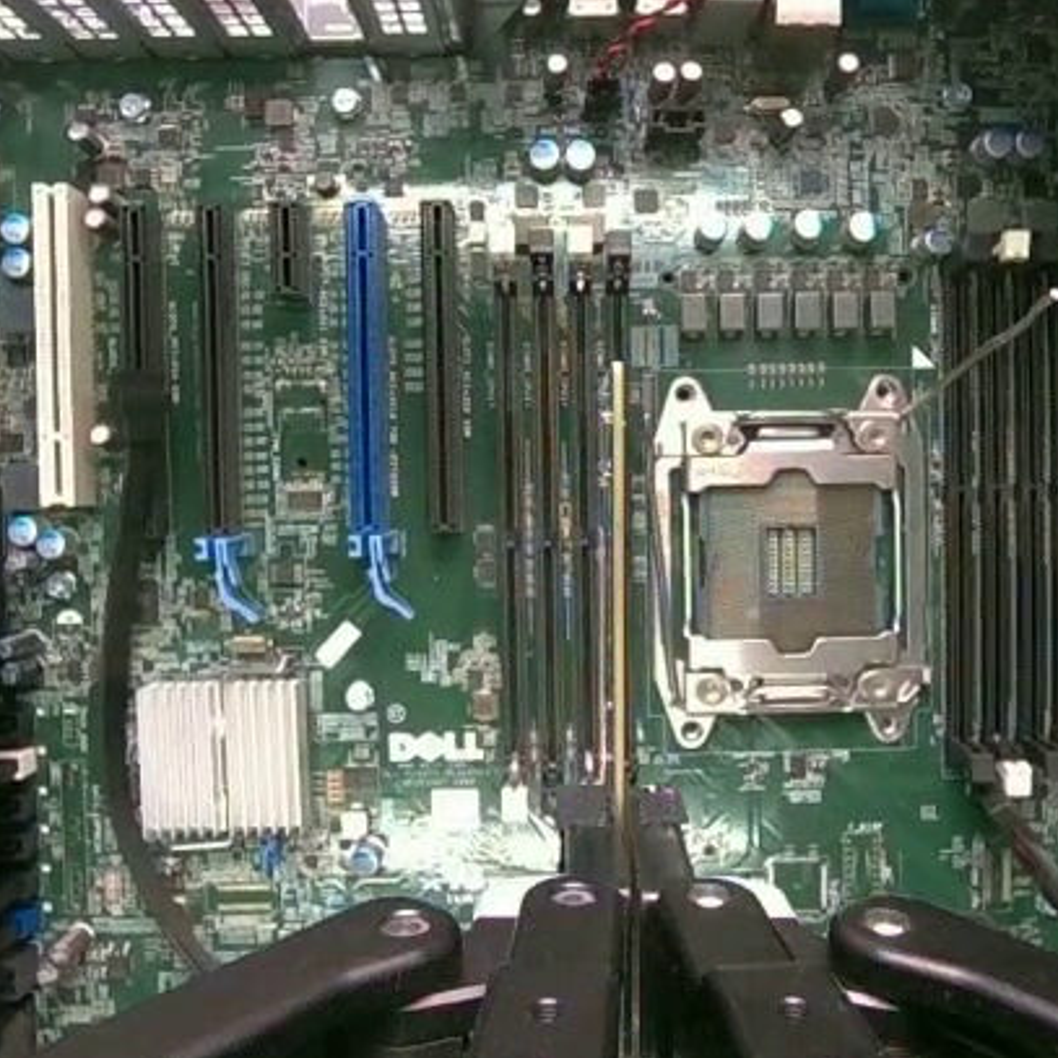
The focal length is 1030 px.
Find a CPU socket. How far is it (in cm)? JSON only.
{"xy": [788, 513], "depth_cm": 28.5}
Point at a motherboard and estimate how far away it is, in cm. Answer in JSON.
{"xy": [609, 453], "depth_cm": 28.4}
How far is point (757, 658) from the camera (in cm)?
28.3
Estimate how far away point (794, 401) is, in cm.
28.6
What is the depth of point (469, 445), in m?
0.285
